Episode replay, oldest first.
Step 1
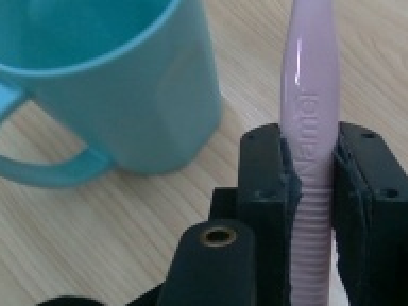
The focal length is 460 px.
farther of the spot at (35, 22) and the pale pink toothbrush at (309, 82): the spot at (35, 22)
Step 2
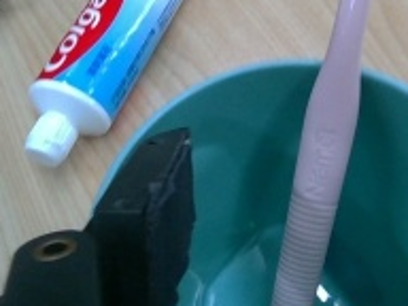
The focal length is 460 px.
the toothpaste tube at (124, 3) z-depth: 22.8cm
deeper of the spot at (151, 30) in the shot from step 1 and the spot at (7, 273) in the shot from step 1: the spot at (7, 273) in the shot from step 1
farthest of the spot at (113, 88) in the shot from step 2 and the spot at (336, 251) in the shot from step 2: the spot at (113, 88) in the shot from step 2
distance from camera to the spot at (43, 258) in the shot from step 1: 24.6cm
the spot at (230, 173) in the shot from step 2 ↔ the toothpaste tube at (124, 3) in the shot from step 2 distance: 12.6cm
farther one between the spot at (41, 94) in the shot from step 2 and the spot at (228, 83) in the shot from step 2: the spot at (41, 94) in the shot from step 2
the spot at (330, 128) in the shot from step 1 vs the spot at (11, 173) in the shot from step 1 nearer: the spot at (330, 128) in the shot from step 1
